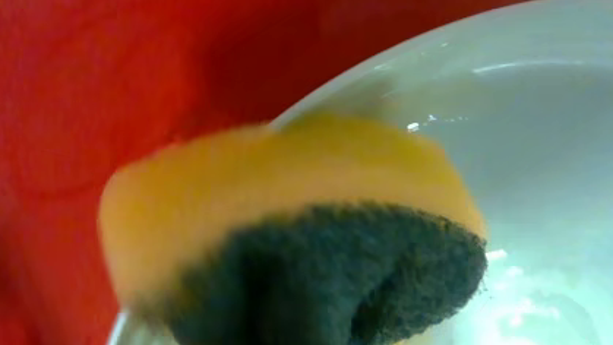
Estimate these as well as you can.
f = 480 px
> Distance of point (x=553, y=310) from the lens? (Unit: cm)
11cm
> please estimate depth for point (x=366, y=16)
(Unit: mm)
94mm
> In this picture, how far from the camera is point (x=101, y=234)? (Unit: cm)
10cm
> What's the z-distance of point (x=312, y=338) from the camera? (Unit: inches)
3in
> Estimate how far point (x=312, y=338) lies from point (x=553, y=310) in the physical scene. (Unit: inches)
3in
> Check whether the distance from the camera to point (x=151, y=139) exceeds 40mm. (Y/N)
Y
